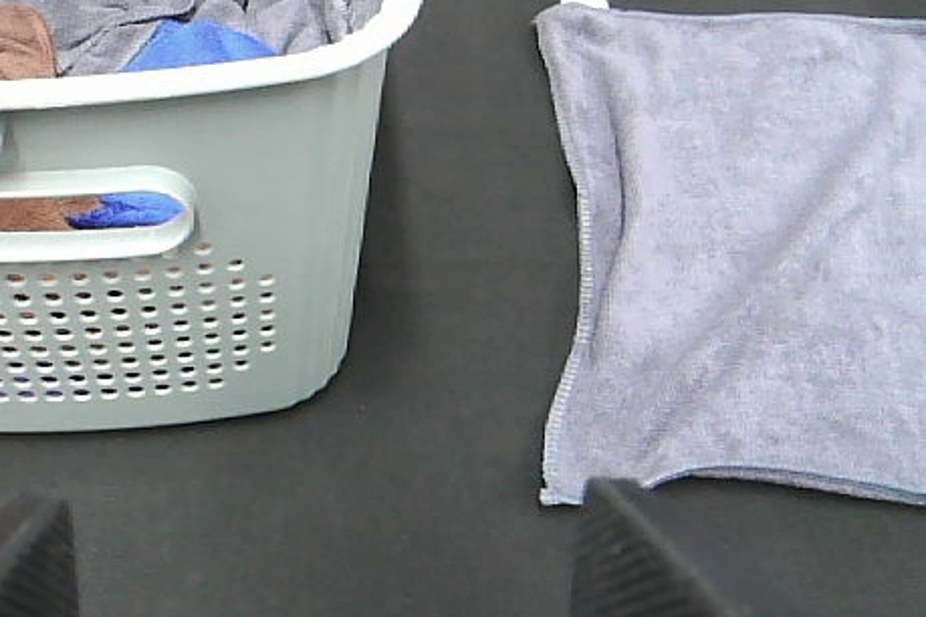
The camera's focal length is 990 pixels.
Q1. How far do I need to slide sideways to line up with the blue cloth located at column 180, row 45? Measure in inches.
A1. Left 2.3 in.

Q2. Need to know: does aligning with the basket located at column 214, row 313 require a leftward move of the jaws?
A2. Yes.

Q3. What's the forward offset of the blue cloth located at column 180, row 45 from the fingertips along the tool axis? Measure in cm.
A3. 38.6 cm.

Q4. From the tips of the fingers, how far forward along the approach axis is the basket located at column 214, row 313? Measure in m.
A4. 0.223 m.

